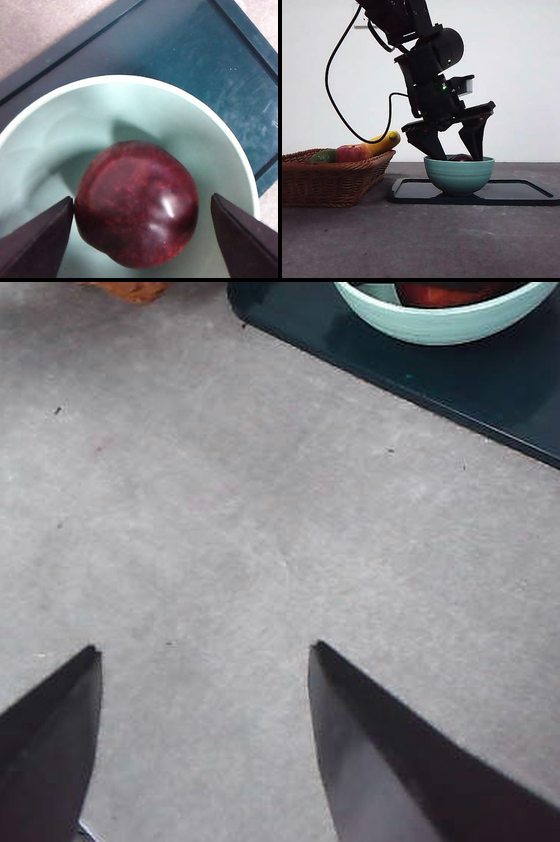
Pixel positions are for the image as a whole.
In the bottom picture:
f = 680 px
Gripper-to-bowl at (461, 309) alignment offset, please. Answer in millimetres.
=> 107 right, 45 up
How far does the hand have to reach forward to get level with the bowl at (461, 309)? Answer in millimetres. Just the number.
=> 188
